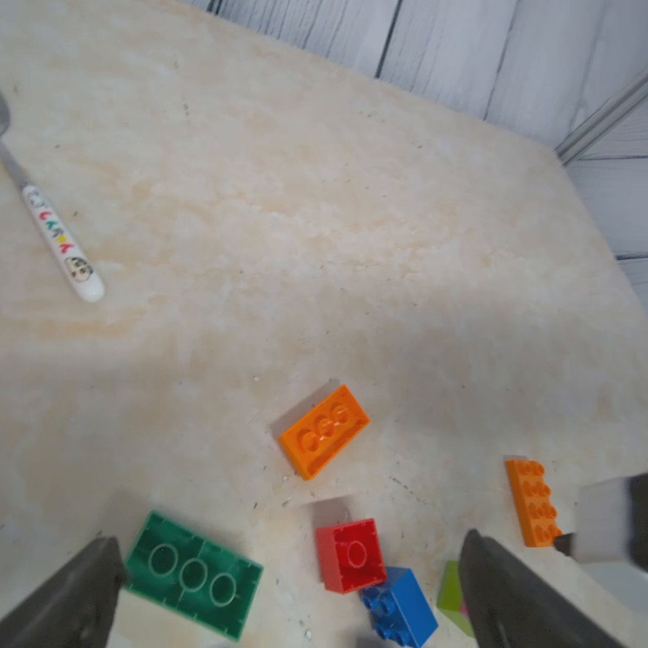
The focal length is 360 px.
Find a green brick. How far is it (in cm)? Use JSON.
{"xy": [210, 595], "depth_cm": 17.6}
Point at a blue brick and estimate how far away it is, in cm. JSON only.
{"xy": [401, 611], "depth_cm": 19.7}
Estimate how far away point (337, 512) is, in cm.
23.5
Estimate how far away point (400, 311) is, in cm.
33.5
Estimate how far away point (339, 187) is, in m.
0.372
